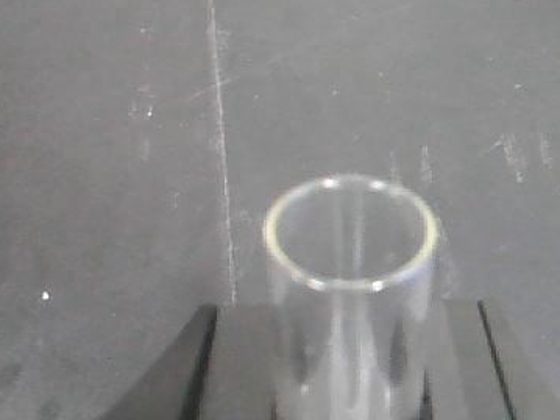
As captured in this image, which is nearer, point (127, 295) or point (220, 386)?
point (220, 386)

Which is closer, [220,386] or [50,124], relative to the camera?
[220,386]

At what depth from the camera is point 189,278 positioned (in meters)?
0.266

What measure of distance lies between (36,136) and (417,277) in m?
0.239

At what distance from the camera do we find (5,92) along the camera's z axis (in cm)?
30.7

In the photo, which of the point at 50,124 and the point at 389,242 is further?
the point at 50,124

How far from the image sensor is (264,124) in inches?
11.27

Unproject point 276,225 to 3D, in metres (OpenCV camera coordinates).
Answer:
(0.000, 0.002, 0.098)

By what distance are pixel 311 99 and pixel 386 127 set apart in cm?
3.1

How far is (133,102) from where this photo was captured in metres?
0.297

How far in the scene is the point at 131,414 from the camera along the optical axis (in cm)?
8.5

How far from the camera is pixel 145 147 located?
0.289 metres

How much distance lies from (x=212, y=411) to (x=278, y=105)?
0.691 ft

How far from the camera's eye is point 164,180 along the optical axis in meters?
0.282

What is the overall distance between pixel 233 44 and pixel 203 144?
45 millimetres

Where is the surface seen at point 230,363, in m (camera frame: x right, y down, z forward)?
(-0.006, 0.018, 0.094)

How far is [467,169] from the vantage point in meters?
0.267

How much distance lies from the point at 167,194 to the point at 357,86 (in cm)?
8.0

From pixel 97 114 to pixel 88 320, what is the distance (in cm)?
7.9

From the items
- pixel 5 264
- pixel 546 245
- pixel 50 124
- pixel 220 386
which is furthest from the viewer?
pixel 50 124

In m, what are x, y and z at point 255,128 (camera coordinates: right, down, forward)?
(-0.009, -0.030, 0.286)

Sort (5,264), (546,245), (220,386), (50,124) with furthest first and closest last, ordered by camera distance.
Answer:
(50,124) → (5,264) → (546,245) → (220,386)

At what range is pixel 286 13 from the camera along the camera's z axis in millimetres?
305
